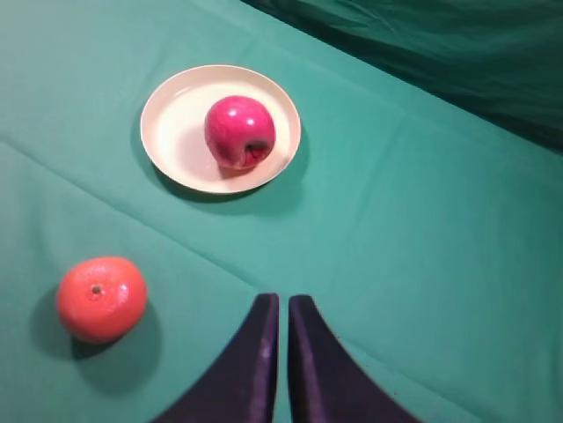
distant one of the apple located at x=239, y=131, the plate located at x=177, y=119 ... The plate
the apple located at x=239, y=131 est. width ... 7.3 cm
dist the plate located at x=177, y=119 to the apple located at x=239, y=131 ... 12.7 cm
